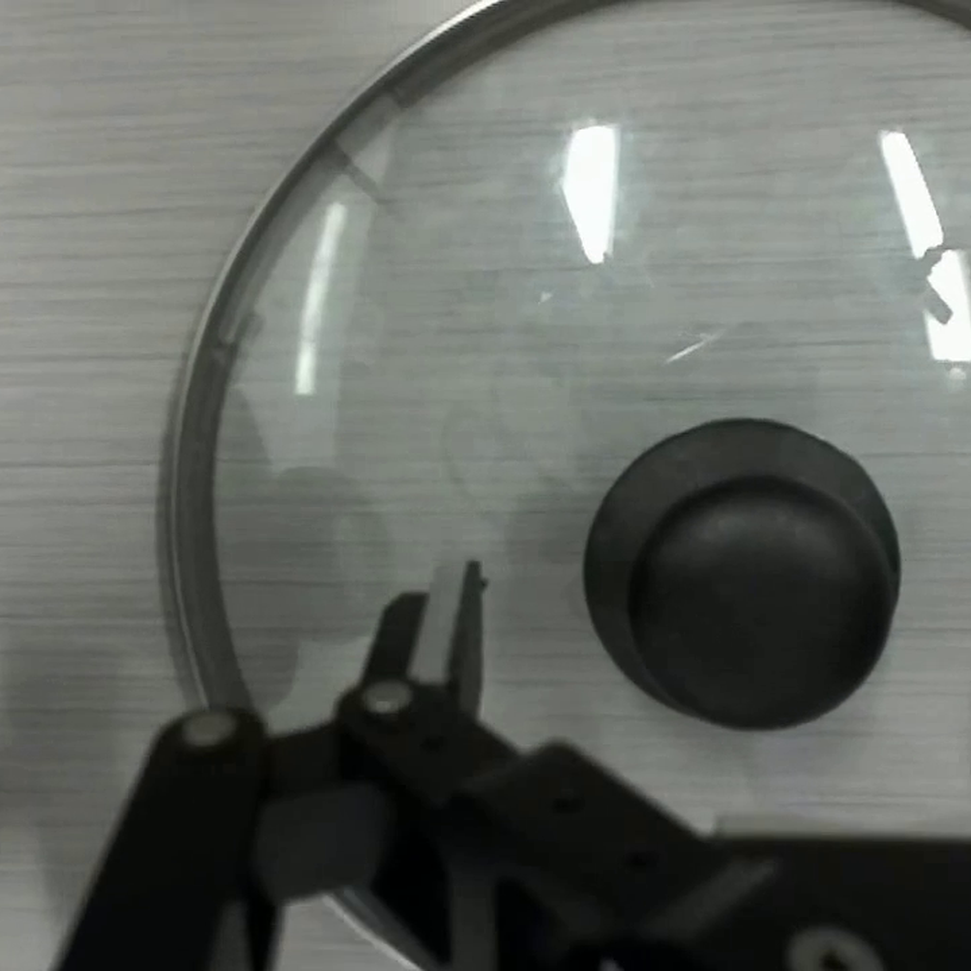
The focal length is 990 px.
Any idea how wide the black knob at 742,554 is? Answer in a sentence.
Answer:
From the image, the width of the black knob at 742,554 is estimated at 2.2 inches.
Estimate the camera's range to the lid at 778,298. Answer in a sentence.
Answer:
The lid at 778,298 has a depth from the camera of 8.5 inches.
